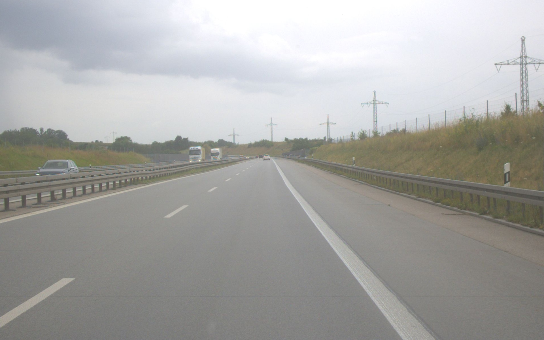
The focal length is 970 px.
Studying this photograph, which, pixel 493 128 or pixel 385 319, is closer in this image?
pixel 385 319

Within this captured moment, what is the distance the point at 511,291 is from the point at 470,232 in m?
8.36

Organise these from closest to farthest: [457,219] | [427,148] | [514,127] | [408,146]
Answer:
[457,219] < [514,127] < [427,148] < [408,146]

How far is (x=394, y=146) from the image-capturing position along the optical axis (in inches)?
2818

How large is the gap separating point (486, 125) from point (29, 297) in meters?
34.4

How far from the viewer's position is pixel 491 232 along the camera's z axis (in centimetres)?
1933

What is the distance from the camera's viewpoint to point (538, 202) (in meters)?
20.2

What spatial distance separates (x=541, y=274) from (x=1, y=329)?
23.3ft

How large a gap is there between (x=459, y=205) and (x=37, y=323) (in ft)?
66.6

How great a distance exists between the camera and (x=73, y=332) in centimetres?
846

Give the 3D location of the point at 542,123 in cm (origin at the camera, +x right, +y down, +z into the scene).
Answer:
(941, -147, 3355)

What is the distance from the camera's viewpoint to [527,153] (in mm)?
31819

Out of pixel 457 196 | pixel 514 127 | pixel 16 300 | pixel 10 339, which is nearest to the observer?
pixel 10 339

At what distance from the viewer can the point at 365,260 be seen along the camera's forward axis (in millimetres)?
14119

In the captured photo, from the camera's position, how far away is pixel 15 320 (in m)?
8.98

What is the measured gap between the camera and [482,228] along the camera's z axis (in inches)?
793

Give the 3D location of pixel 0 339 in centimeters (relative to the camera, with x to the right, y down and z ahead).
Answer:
(-220, 140, 791)

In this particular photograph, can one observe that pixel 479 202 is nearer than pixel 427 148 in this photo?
Yes

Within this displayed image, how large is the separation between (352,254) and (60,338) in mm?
7635

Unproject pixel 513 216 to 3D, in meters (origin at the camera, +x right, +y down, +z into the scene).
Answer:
(5.64, 1.15, 22.54)

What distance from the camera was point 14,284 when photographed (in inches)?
448

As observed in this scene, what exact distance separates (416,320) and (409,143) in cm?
5580

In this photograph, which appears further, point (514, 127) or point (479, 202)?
point (514, 127)
